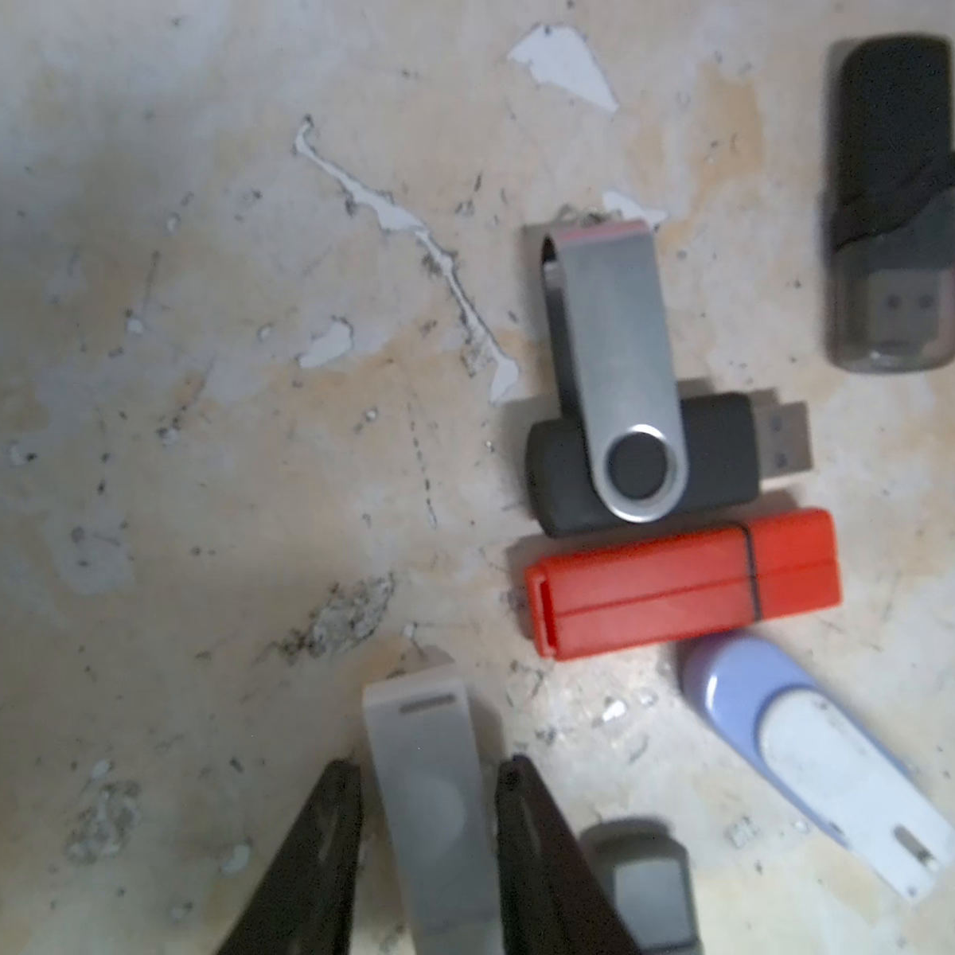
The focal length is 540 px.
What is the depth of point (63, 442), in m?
0.091
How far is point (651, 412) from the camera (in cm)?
8.9
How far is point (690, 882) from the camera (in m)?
0.099
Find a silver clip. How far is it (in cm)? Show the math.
Position in the image: (597, 260)
Opposite edges: (558, 382), (672, 364)
Span in pixels = sqrt((672 - 558)**2 + (382 - 364)**2) = 115 px
Actual span ~ 1.9 cm
Distance = focal length * actual span / span in pixels = 540 * 1.9 / 115 = 8.9 cm
